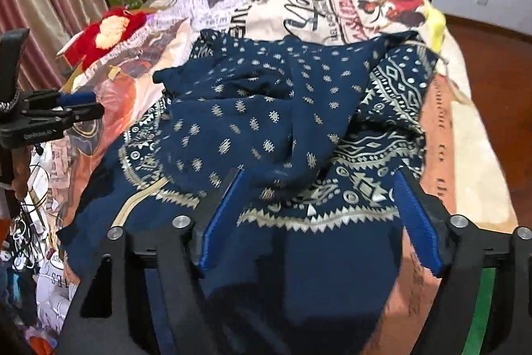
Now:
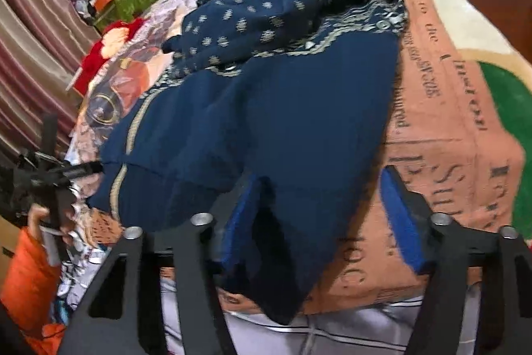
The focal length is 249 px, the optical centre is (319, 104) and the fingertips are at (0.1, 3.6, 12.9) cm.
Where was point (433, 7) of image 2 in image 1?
[452, 153]
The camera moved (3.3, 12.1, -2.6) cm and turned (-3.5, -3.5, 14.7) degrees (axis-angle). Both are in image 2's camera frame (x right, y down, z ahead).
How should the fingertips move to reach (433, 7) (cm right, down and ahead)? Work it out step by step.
In image 1: (452, 153)
Lens distortion: too large to triangulate
Depth by eye ≈ 27.5 cm
Right of the camera ≈ 14.5 cm
Down from the camera ≈ -12.3 cm
From the fingertips = (right, down, depth) − fingertips = (14.5, -12.3, 27.5) − (0.1, 3.6, 12.9) = (14.4, -15.9, 14.6) cm
Would the fingertips close on that exact spot? no
